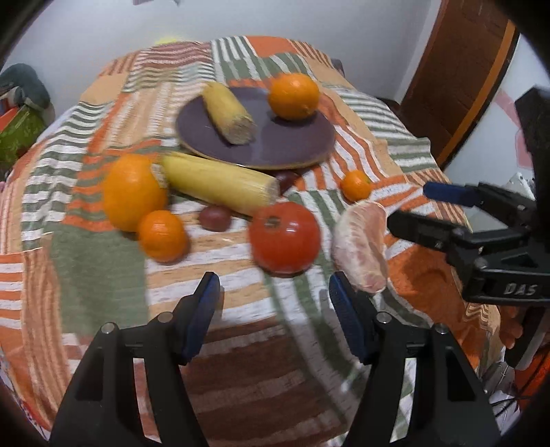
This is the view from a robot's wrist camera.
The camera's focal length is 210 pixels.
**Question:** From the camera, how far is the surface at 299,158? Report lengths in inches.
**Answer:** Approximately 8.1 inches

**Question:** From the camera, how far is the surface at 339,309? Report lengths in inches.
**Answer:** Approximately 3.9 inches

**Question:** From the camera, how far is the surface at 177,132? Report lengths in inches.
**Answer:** Approximately 7.4 inches

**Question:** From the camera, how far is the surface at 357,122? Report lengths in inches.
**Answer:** Approximately 11.5 inches

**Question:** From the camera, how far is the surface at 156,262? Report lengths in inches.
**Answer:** Approximately 5.5 inches

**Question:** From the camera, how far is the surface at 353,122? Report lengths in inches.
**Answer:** Approximately 11.4 inches

